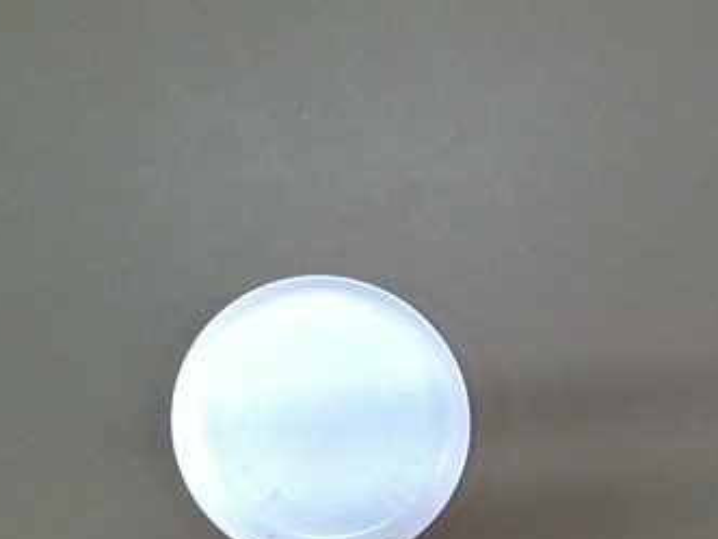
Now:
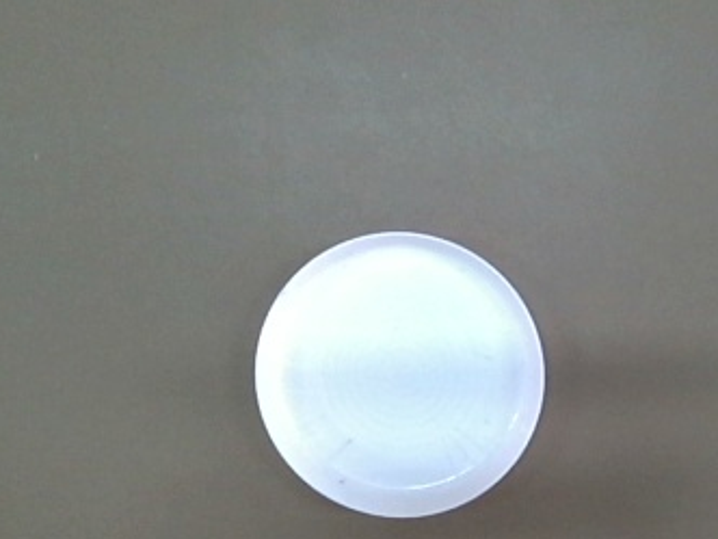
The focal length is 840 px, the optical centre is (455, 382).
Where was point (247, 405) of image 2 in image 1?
[166, 464]
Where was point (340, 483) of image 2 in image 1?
[269, 537]
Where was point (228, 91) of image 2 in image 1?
[125, 144]
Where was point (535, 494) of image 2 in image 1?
[471, 533]
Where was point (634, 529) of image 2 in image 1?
out of view
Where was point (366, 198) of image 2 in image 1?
[275, 243]
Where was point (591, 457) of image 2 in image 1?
[525, 491]
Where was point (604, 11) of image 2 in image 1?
[501, 43]
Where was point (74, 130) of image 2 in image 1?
out of view
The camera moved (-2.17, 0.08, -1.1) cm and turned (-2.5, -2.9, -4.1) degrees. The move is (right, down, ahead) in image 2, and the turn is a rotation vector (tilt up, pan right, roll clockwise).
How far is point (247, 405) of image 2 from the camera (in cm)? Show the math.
Same point in image 1: (166, 464)
Lens distortion: small
Without the rotation = (166, 464) rotated by (2.5, 2.9, 4.1) degrees = (210, 407)
Disparity in x = 210 - 247 = -37 px
Pixels from centre = 210 - 455 = -245 px
Depth = (focal length * move right - pixels from centre * move ahead) / disparity = (840 * (-2.17) - (-245) * (-1.1)) / (-37) = (-1822.8 - 269.5) / (-37) = -2092.3 / (-37) = 56.5 cm
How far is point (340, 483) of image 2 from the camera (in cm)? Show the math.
Same point in image 1: (269, 537)
Lens distortion: small
Without the rotation = (269, 537) rotated by (2.5, 2.9, 4.1) degrees = (305, 486)
Disparity in x = 305 - 340 = -35 px
Pixels from centre = 305 - 455 = -150 px
Depth = (focal length * move right - pixels from centre * move ahead) / disparity = (840 * (-2.17) - (-150) * (-1.1)) / (-35) = (-1822.8 - 165) / (-35) = -1987.8 / (-35) = 56.8 cm
